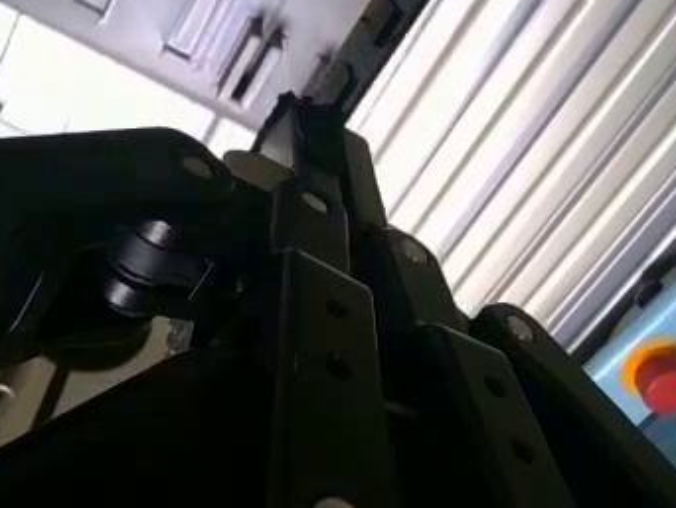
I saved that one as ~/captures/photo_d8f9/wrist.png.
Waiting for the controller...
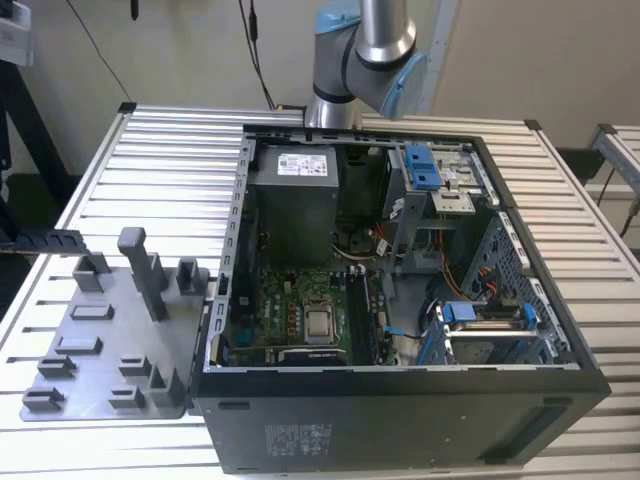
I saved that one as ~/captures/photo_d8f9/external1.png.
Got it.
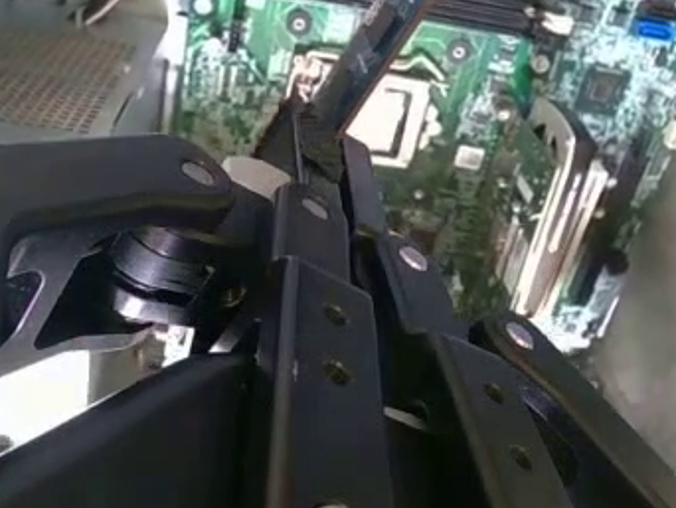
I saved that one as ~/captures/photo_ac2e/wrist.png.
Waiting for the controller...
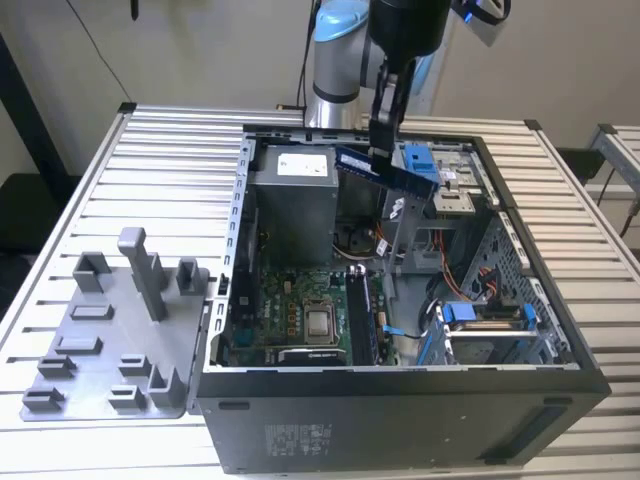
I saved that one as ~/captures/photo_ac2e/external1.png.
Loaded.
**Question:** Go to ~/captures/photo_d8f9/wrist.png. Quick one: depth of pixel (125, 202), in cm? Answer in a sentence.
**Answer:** The camera is 9 centimetres from pixel (125, 202).

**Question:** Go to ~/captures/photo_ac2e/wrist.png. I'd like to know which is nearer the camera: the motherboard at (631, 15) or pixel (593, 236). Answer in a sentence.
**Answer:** I'd say the motherboard at (631, 15).

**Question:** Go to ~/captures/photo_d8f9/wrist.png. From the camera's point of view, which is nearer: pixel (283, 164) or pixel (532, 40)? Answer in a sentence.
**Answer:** The nearer one is pixel (283, 164).

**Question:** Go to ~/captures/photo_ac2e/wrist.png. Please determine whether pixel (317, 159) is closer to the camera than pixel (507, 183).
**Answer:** yes

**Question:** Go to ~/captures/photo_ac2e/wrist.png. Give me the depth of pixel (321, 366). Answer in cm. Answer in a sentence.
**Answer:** The camera is 8 centimetres from pixel (321, 366).

